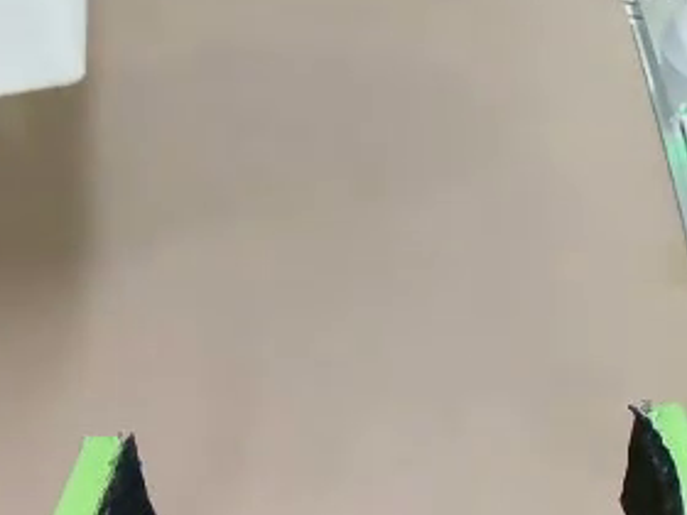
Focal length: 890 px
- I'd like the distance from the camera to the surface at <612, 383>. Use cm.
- Depth: 59.3 centimeters.
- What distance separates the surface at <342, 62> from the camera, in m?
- Approximately 0.771 meters.
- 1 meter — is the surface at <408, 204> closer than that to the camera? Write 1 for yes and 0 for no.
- 1
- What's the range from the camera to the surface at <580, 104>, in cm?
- Roughly 75.9 centimeters.
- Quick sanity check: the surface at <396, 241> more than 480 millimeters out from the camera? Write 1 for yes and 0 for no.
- 1
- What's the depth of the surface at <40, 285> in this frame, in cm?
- 61.3 centimeters.
